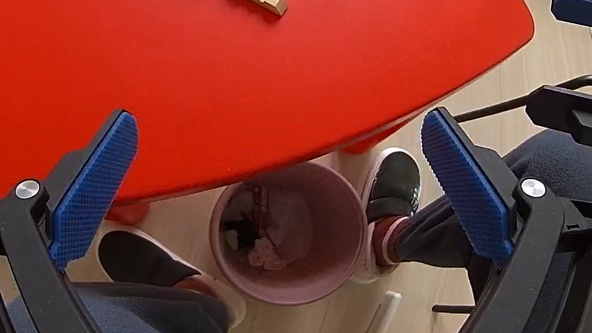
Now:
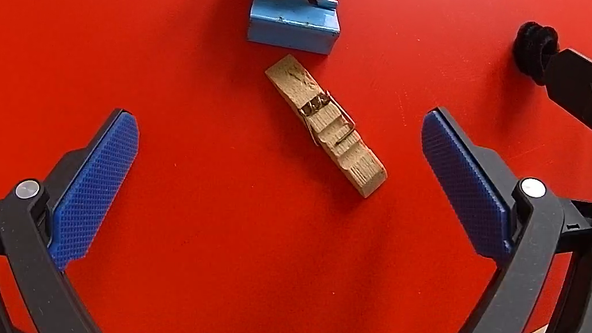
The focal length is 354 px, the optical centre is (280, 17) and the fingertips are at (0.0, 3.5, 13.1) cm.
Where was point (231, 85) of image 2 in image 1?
out of view
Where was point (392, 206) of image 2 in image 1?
[295, 17]
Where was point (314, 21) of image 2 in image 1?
out of view
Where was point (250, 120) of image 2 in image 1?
out of view
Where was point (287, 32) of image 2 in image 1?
out of view
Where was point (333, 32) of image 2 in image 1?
out of view
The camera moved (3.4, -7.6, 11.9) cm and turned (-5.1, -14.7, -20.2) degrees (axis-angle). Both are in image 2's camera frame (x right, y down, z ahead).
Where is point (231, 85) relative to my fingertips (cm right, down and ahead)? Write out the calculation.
Same point in image 1: out of view, so can't triangulate
Depth by eye ≈ 12.4 cm
Right of the camera = (x - centre x) × depth / focal length = (231 - 280) × 12.4 / 354 = -1.7 cm
Down from the camera = (y - centre y) × depth / focal length = (85 - 17) × 12.4 / 354 = 2.4 cm
Offset = (right, down, depth) - fingertips = (-1.7, 2.4, 12.4) - (0.0, 3.5, 13.1) = (-1.7, -1.1, -0.7) cm
Would the fingertips close on that exact spot? maybe
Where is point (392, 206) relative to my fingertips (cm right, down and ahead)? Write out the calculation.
Same point in image 1: (295, 17)
Lens distortion: too large to triangulate
Depth by eye ≈ 11.3 cm
Right of the camera ≈ 4.2 cm
Down from the camera ≈ 7.0 cm
Offset = (right, down, depth) - fingertips = (4.2, 7.0, 11.3) - (0.0, 3.5, 13.1) = (4.2, 3.5, -1.8) cm
Would the fingertips close on that exact spot? no
